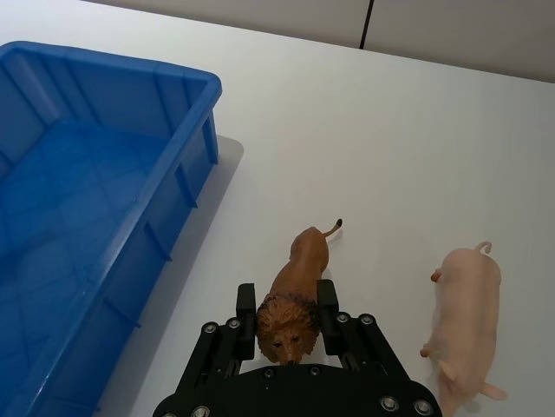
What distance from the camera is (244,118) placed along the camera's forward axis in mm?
327

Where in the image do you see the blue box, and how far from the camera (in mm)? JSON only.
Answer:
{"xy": [78, 217], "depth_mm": 256}

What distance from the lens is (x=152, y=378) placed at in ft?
0.65

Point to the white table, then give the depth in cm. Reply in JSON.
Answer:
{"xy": [364, 139], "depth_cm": 31.2}

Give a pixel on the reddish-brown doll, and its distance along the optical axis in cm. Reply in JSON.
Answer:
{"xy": [301, 287], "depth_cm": 16.8}

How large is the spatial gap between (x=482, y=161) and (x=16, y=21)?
55.5cm

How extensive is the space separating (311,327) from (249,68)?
1.000 ft

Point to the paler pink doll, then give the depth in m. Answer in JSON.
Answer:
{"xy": [465, 320], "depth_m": 0.173}

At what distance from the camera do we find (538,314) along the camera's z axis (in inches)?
8.56

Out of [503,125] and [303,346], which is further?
[503,125]

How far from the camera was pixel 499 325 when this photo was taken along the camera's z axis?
214mm

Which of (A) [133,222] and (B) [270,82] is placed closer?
(A) [133,222]

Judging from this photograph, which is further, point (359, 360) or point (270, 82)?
point (270, 82)

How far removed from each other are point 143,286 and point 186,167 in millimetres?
82

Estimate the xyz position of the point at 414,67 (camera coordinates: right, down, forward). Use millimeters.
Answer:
(155, -157, 377)

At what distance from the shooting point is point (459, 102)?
34.3 centimetres

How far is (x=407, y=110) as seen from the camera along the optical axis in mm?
335

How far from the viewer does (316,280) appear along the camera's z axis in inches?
6.90

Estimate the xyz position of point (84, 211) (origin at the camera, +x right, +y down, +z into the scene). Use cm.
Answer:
(-14.6, 0.2, 25.9)

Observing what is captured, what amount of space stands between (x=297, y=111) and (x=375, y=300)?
0.19 metres

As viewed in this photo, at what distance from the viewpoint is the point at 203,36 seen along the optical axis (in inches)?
16.07
